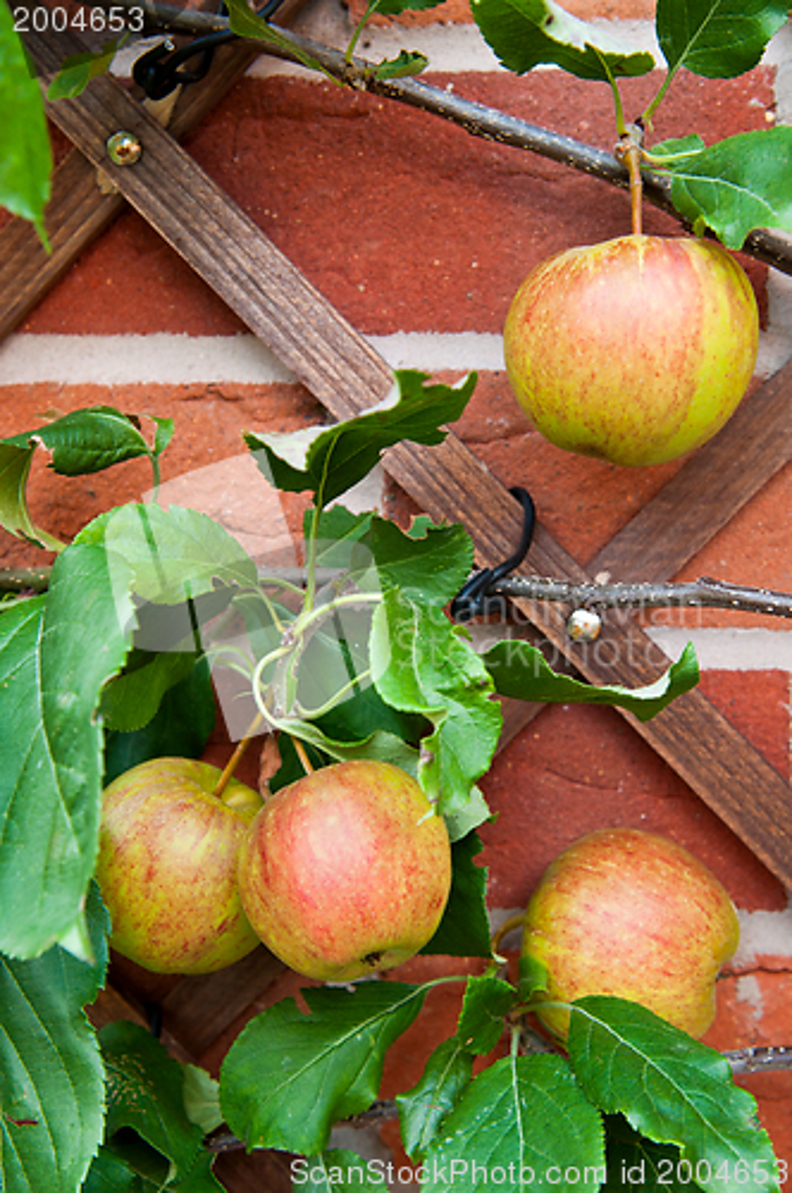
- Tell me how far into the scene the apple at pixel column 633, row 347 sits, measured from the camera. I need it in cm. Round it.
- approximately 28 centimeters
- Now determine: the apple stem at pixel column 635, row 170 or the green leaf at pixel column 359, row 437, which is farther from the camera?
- the apple stem
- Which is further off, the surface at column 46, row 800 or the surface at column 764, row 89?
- the surface at column 764, row 89
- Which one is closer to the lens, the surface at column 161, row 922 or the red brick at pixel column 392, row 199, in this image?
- the surface at column 161, row 922
